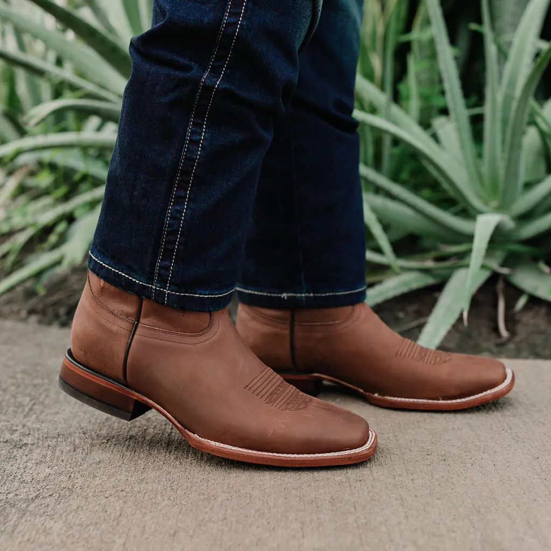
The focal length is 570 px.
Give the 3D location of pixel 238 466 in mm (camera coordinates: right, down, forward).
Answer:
(-39, 205, 606)

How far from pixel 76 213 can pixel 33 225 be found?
0.14m

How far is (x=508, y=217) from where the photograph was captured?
1190 millimetres

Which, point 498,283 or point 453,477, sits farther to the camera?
point 498,283

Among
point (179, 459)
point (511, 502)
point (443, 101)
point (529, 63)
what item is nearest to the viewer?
point (511, 502)

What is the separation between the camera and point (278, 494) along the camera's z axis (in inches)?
21.1

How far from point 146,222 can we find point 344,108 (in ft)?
1.14

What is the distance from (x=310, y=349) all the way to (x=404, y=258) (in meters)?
0.64

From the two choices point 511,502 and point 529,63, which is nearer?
point 511,502

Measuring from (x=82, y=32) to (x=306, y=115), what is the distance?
0.73 m

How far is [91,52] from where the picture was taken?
4.53ft

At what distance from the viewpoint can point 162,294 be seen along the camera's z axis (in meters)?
0.58

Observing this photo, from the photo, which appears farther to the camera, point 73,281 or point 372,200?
point 73,281

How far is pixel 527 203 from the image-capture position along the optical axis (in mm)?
1184

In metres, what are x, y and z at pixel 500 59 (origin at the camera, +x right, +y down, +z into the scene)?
(0.61, -0.59, 1.54)

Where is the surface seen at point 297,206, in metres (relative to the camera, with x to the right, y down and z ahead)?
(0.03, -0.09, 0.75)

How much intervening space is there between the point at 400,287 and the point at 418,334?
0.11 meters

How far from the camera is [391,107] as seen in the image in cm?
130

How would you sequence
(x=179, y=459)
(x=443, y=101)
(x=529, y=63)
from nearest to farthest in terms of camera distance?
1. (x=179, y=459)
2. (x=529, y=63)
3. (x=443, y=101)

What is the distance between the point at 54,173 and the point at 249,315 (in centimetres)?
107

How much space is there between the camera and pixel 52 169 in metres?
1.63

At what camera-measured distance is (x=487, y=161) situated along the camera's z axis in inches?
48.8

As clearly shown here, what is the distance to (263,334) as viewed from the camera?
31.8 inches
